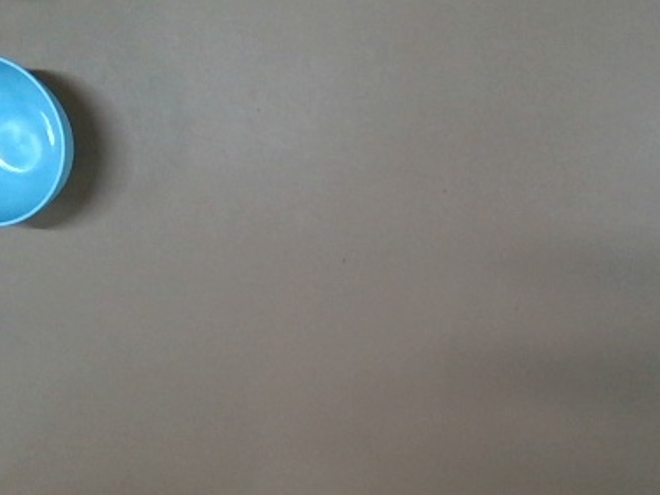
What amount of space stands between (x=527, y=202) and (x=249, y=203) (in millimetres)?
242

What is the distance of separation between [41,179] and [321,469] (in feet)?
1.170

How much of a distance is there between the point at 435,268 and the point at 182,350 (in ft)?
0.788

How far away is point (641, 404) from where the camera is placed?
0.585 metres

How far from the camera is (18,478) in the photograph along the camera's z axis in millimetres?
658

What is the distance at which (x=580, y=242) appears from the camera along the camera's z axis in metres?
0.577

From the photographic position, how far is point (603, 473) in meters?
0.595

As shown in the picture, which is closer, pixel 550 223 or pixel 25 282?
pixel 550 223

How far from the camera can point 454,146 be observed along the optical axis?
58.1 centimetres

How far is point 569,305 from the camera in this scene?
583mm

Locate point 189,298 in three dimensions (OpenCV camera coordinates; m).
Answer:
(-0.124, 0.047, 0.620)

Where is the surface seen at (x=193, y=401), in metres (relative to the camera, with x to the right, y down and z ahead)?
(-0.125, 0.143, 0.630)

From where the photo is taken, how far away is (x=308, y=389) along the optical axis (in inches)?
24.30

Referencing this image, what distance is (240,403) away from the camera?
626 mm

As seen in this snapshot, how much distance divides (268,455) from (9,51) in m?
0.419

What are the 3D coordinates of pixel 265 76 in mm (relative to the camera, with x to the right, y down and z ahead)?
(-53, -144, 592)

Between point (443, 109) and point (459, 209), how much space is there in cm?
8.5

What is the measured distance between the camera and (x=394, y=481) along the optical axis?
0.618 m

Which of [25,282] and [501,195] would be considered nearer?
[501,195]

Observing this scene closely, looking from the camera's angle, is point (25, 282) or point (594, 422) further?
point (25, 282)

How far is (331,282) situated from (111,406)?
0.782 feet
